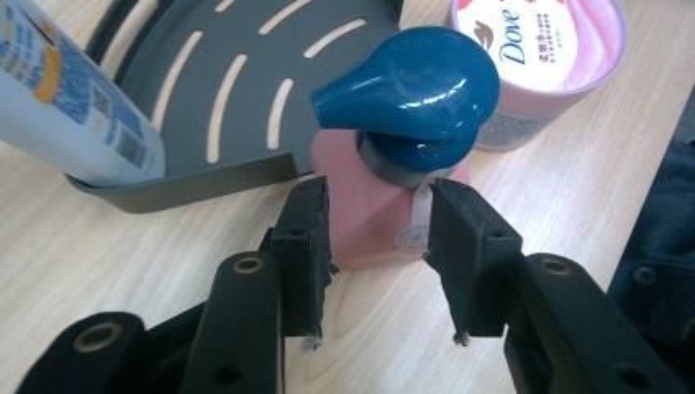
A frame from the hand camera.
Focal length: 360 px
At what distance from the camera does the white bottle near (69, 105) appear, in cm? The camera is 14.4 centimetres from the white bottle near (69, 105).
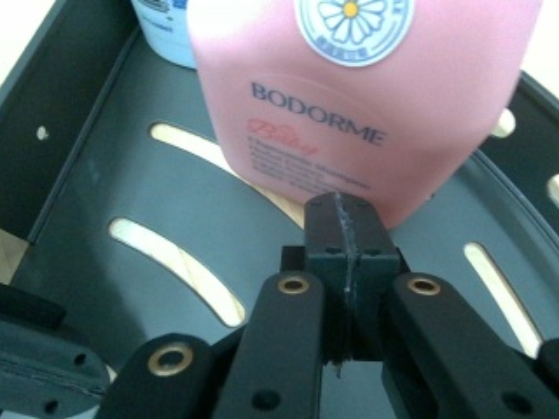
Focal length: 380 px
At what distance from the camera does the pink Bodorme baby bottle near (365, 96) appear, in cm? The camera is 7.6 centimetres from the pink Bodorme baby bottle near (365, 96).
